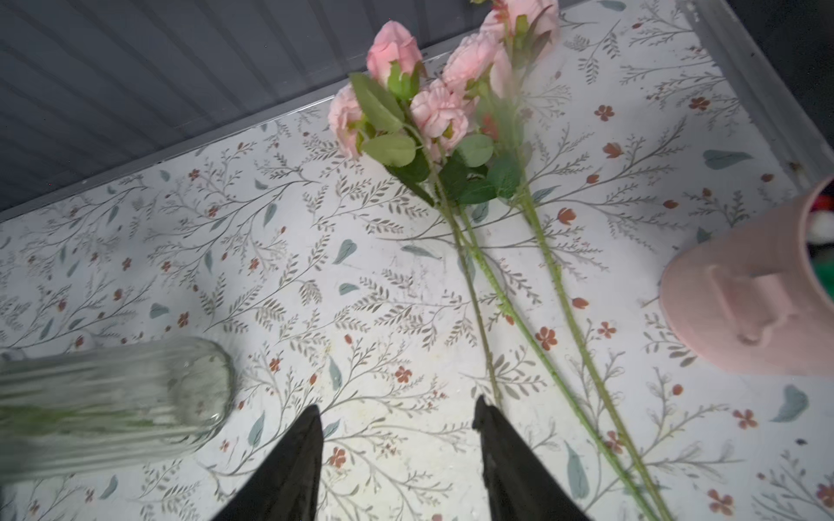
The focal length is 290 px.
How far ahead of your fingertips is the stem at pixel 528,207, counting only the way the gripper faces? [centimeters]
19 cm

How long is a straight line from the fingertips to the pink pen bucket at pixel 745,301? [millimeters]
187 mm

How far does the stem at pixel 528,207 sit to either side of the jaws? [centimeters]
right: 11 cm

